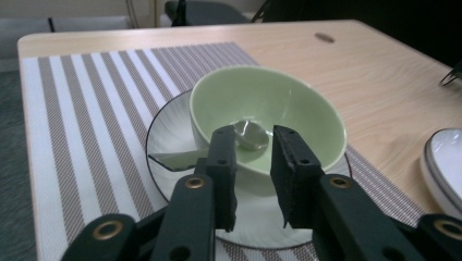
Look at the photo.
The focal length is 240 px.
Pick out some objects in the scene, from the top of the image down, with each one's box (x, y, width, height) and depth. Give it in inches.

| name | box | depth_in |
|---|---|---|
| gray chair | [165, 0, 86, 26] | 42.5 |
| striped placemat | [21, 42, 402, 219] | 9.3 |
| light green bowl | [190, 66, 156, 109] | 9.2 |
| white plate | [146, 92, 204, 157] | 6.8 |
| metal spoon | [148, 120, 121, 52] | 9.0 |
| white plate | [421, 128, 41, 91] | 10.7 |

